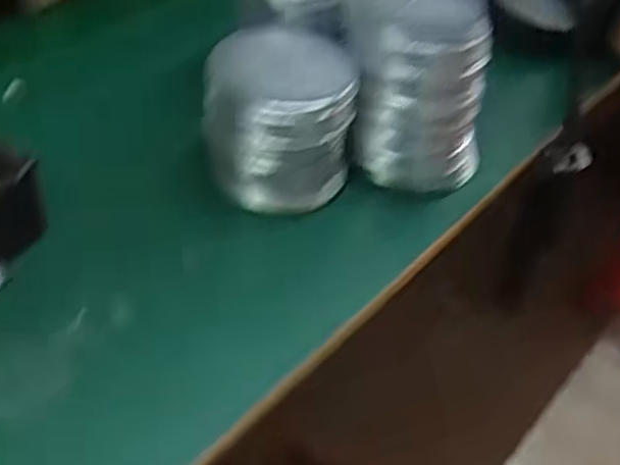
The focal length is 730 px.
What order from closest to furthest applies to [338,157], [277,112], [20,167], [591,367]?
[20,167]
[277,112]
[338,157]
[591,367]

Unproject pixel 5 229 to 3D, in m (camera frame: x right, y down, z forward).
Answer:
(-0.170, -0.001, 0.398)

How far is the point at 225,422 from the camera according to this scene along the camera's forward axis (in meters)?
0.538

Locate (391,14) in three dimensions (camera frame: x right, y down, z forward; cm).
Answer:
(5.4, -14.5, 48.6)

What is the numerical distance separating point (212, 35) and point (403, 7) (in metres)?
0.188

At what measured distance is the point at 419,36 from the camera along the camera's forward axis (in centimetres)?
47.5

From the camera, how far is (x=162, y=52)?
571mm

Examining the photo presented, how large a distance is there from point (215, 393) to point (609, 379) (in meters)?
1.053

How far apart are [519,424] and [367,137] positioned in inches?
34.32

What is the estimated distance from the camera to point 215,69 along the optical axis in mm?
475

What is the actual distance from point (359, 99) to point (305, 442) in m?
0.408

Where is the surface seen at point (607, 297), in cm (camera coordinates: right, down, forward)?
(51.5, 11.2, 128.5)

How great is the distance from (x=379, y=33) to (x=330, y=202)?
0.117 metres

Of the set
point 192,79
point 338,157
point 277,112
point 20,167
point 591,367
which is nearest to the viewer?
point 20,167

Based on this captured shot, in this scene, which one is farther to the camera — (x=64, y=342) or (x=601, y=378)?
(x=601, y=378)

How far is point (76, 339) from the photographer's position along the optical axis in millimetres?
413

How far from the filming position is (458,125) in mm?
496

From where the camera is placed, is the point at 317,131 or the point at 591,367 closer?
the point at 317,131

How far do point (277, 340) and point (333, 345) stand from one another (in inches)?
5.08

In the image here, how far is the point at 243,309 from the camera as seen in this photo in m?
0.506

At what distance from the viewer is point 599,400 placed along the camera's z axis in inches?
53.34

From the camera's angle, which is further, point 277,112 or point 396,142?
point 396,142

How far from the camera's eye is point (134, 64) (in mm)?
584
